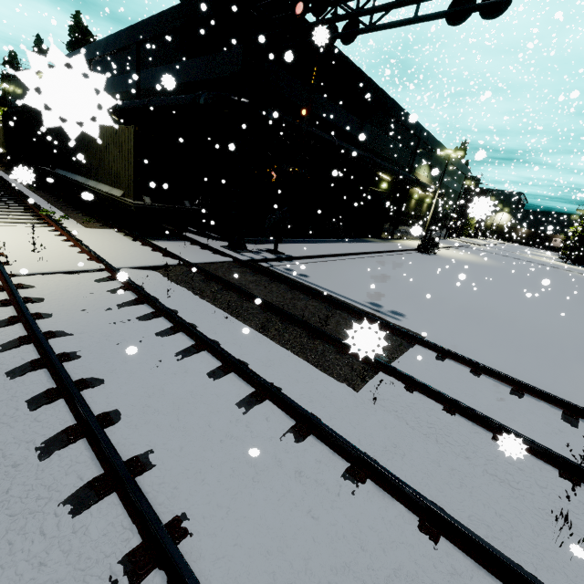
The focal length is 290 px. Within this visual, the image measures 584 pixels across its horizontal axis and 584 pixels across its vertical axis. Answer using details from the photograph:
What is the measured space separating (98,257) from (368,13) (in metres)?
10.0

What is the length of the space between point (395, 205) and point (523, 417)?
28.0 meters

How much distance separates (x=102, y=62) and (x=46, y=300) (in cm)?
2637

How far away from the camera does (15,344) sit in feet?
14.7

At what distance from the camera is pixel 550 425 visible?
5188 mm

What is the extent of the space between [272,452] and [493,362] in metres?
6.68

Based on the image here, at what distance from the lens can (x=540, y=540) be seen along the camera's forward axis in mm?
3113

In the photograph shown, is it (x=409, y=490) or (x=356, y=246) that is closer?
(x=409, y=490)

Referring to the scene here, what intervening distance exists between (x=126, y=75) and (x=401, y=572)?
28.0 meters

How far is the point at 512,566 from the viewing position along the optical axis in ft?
8.61

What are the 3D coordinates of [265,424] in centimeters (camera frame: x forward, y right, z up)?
(394, -36, -179)

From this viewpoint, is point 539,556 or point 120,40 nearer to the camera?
point 539,556

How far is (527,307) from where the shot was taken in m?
14.1

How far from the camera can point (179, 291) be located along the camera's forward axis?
784cm

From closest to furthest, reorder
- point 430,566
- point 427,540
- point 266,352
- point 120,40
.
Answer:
point 430,566 < point 427,540 < point 266,352 < point 120,40

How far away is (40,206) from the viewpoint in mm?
14367

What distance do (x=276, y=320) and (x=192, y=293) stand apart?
2.60 metres

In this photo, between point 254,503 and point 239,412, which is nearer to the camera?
point 254,503

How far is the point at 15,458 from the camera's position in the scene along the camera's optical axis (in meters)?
2.99

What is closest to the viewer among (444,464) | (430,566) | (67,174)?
(430,566)

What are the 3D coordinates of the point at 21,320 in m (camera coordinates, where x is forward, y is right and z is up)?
(5.06, -4.69, -0.50)

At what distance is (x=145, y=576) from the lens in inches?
88.9

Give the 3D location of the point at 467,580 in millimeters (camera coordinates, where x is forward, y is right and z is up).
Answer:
(2635, 1585, -2606)
